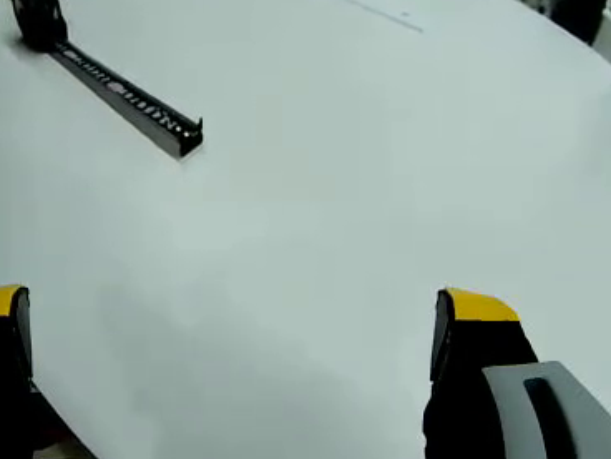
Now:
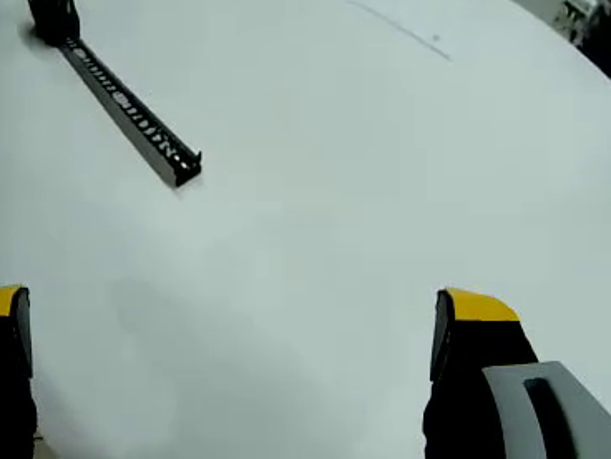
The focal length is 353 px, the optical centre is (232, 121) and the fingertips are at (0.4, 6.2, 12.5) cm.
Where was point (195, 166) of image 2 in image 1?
[197, 134]
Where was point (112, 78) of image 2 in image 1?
[105, 71]
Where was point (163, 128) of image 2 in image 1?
[162, 106]
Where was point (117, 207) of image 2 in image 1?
[122, 182]
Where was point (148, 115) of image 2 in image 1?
[145, 97]
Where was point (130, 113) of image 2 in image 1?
[127, 98]
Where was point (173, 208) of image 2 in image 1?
[176, 181]
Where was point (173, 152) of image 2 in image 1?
[174, 124]
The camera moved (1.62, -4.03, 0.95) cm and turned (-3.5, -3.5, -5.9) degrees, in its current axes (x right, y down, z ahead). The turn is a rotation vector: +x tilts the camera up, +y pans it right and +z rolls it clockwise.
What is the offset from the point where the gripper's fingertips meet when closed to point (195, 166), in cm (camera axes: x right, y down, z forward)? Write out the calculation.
Match in image 1: (197, 134)
Lens distortion: small
Without the rotation = (197, 134) rotated by (3.5, 3.5, 5.9) degrees = (219, 110)
Parallax in y = 110 - 166 = -56 px
Pixels from centre = 110 - 121 = -11 px
Depth = (focal length * move down - pixels from centre * move ahead) / parallax = (353 * (-4.03) - (-11) * 0.95) / (-56) = (-1422.59 - (-10.45)) / (-56) = -1412.14 / (-56) = 25.2 cm
Right of the camera = (x - centre x) * depth / focal length = (195 - 232) * 25.2 / 353 = -2.6 cm
Down from the camera = (y - centre y) * depth / focal length = (166 - 121) * 25.2 / 353 = 3.2 cm
Offset = (right, down, depth) - fingertips = (-2.6, 3.2, 25.2) - (0.4, 6.2, 12.5) = (-3.0, -3.0, 12.7) cm
Between the fingers? no
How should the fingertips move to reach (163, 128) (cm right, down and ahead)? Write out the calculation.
Match in image 1: (162, 106)
Lens distortion: small
Without the rotation = (162, 106) rotated by (3.5, 3.5, 5.9) degrees = (187, 79)
Parallax in y = 79 - 128 = -49 px
Pixels from centre = 79 - 121 = -42 px
Depth = (focal length * move down - pixels from centre * move ahead) / parallax = (353 * (-4.03) - (-42) * 0.95) / (-49) = (-1422.59 - (-39.9)) / (-49) = -1382.69 / (-49) = 28.2 cm
Right of the camera = (x - centre x) * depth / focal length = (163 - 232) * 28.2 / 353 = -5.5 cm
Down from the camera = (y - centre y) * depth / focal length = (128 - 121) * 28.2 / 353 = 0.6 cm
Offset = (right, down, depth) - fingertips = (-5.5, 0.6, 28.2) - (0.4, 6.2, 12.5) = (-5.9, -5.6, 15.7) cm
Between the fingers? no
